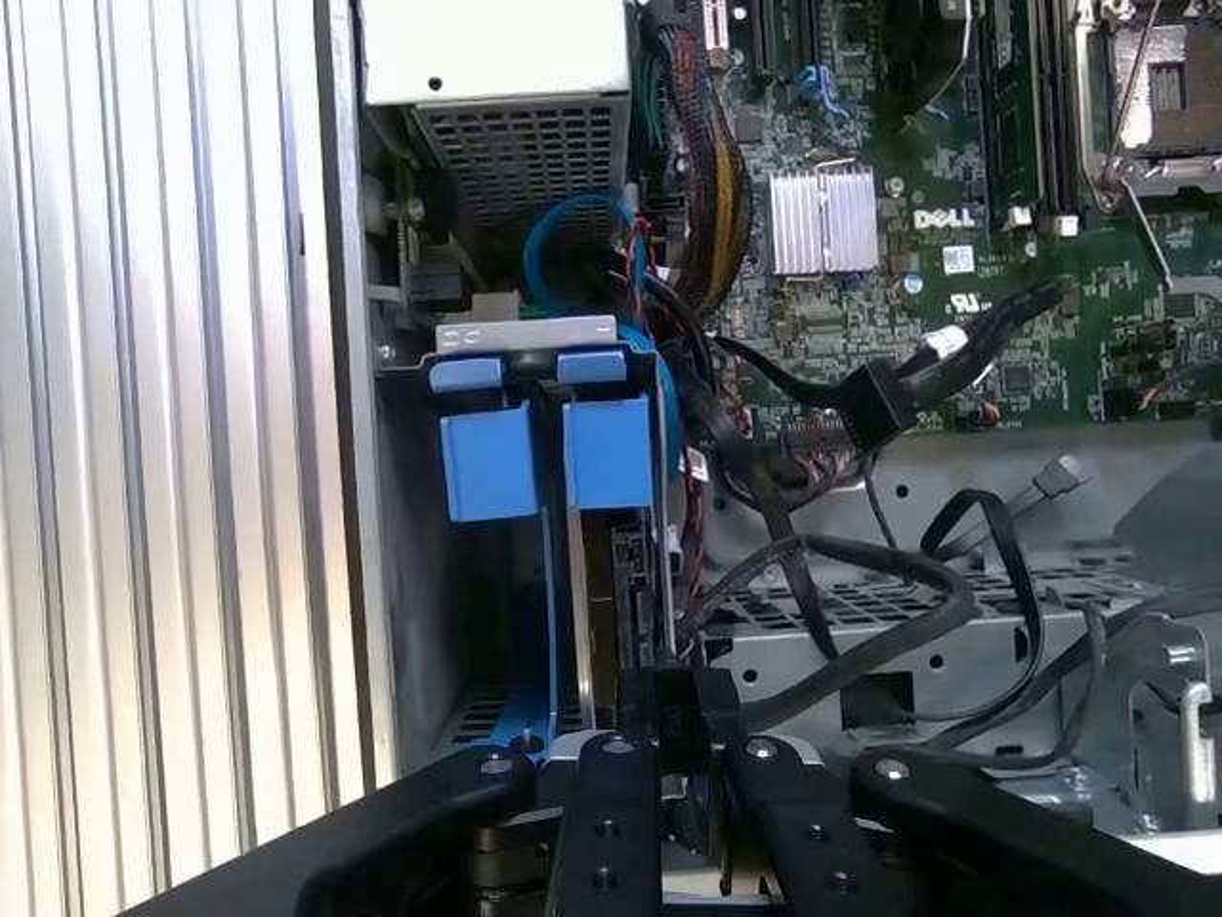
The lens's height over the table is 33.8 cm.
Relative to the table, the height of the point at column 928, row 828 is 24.2 cm.
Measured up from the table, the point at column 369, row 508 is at 16.6 cm.
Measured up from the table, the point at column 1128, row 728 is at 12.3 cm.
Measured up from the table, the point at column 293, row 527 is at 0.0 cm.
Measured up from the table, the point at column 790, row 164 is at 1.7 cm.
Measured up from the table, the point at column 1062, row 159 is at 2.8 cm.
